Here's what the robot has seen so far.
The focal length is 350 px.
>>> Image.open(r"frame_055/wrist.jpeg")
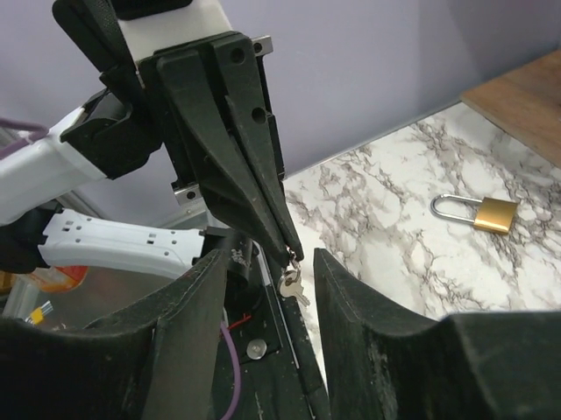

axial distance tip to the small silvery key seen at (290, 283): 0.8cm
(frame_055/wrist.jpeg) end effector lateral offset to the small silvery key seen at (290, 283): 1.0cm to the right
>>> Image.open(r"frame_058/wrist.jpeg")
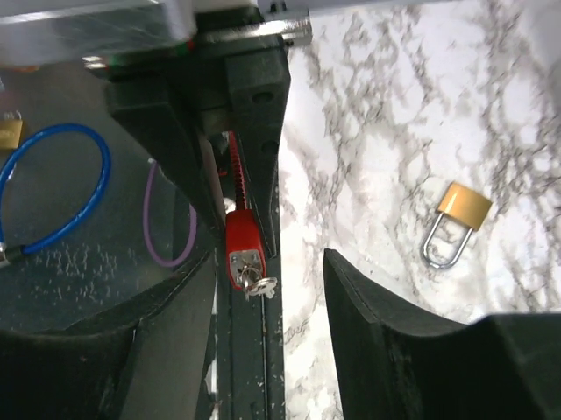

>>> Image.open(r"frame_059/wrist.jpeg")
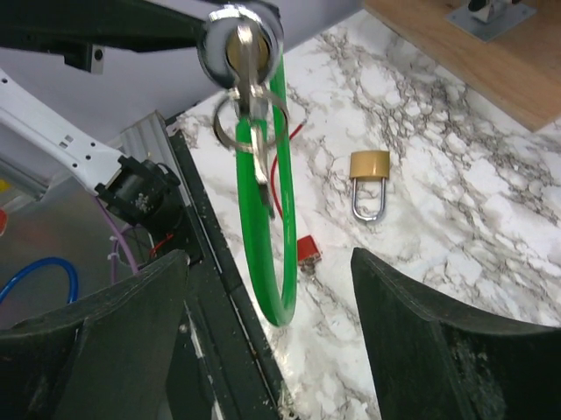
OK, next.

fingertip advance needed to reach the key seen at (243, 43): 0.9cm
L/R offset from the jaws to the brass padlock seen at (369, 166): 13.4cm to the right
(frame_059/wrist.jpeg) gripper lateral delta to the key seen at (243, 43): 0.4cm to the left
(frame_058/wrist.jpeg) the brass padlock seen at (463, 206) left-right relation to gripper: Right
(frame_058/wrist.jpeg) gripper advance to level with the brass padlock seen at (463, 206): 20.7cm
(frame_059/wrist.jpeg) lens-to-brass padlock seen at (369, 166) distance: 50.1cm
